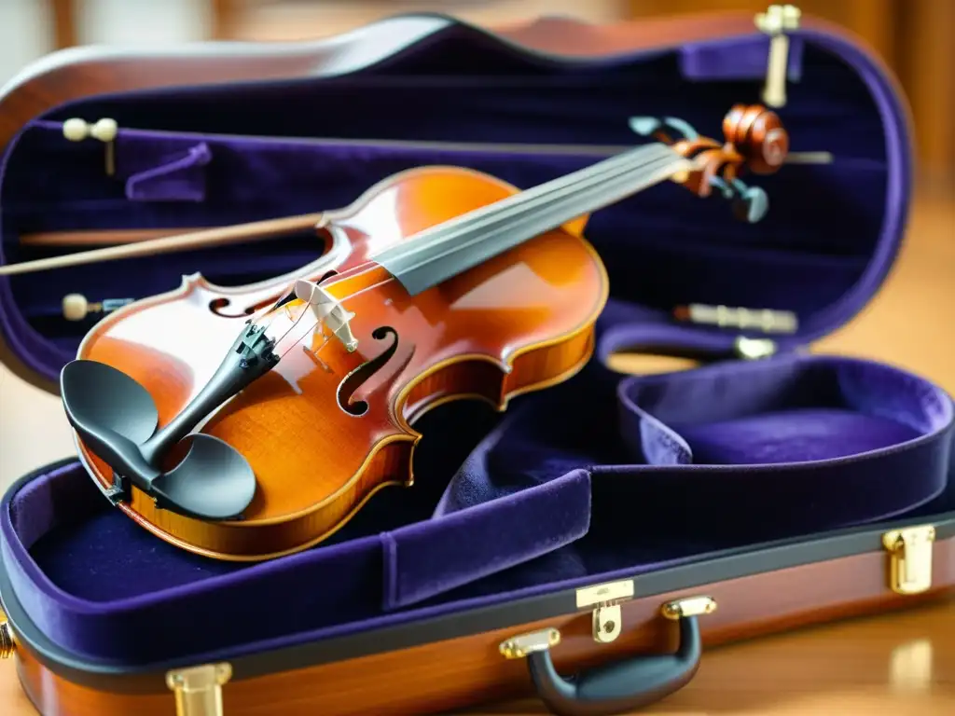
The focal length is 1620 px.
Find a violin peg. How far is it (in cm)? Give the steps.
Position in the image: (661, 124)
Edge pixels: (629, 122), (698, 132)
Size in pixels = √((698 − 629)² + (132 − 122)²) = 70 px
True size ≈ 4.7 cm
Distance from the camera = focal length × true size ÷ size in pixels = 1620 × 4.7 ÷ 70 = 108.8 cm
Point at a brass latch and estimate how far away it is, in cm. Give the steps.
Position in the image: (910, 558)
Edge pixels: (908, 594), (911, 527)
Size in pixels = √((911 − 908)² + (594 − 527)²) = 67 px
True size ≈ 3.8 cm
Distance from the camera = focal length × true size ÷ size in pixels = 1620 × 3.8 ÷ 67 = 91.9 cm
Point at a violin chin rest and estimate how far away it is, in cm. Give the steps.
Position in the image: (131, 429)
Edge pixels: (61, 377), (242, 511)
Size in pixels = √((242 − 61)² + (511 − 377)²) = 225 px
True size ≈ 11.2 cm
Distance from the camera = focal length × true size ÷ size in pixels = 1620 × 11.2 ÷ 225 = 80.6 cm
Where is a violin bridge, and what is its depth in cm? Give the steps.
Position in the image: (328, 311)
Edge pixels: (300, 280), (357, 347)
Size in pixels = √((357 − 300)² + (347 − 280)²) = 88 px
True size ≈ 4.7 cm
Distance from the camera = focal length × true size ÷ size in pixels = 1620 × 4.7 ÷ 88 = 86.5 cm
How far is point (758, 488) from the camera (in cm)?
89.1
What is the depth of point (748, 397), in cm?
108.0
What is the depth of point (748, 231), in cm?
118.3
